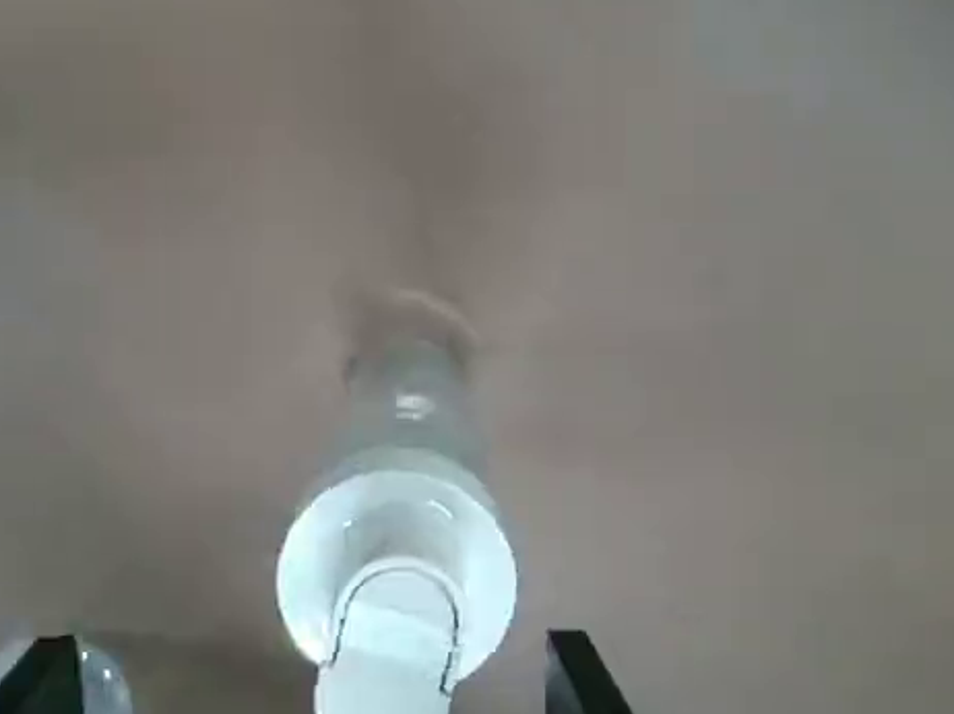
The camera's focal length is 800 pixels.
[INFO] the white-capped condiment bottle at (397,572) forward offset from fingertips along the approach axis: 1.4 centimeters
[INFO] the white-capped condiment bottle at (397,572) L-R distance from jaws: 1.5 centimeters to the right
